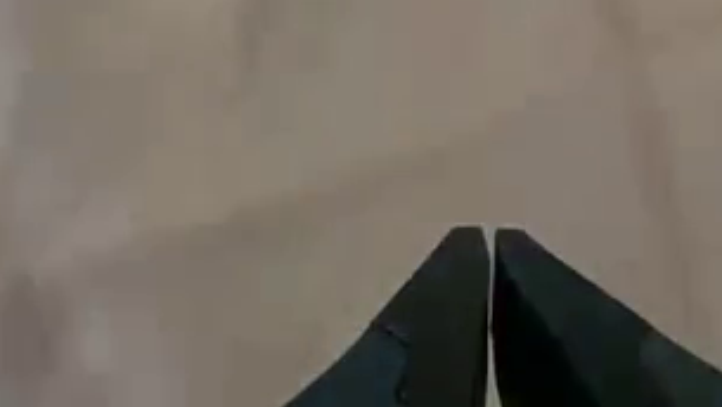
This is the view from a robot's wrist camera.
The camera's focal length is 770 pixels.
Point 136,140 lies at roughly 0.135m from the camera.
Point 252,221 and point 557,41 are 0.071m apart.
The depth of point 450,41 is 0.147m.
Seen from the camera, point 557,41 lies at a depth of 0.153m.
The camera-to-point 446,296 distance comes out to 0.082m.
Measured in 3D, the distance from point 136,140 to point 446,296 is 0.075m.
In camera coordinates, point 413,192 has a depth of 0.151m.
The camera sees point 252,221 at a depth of 0.144m.
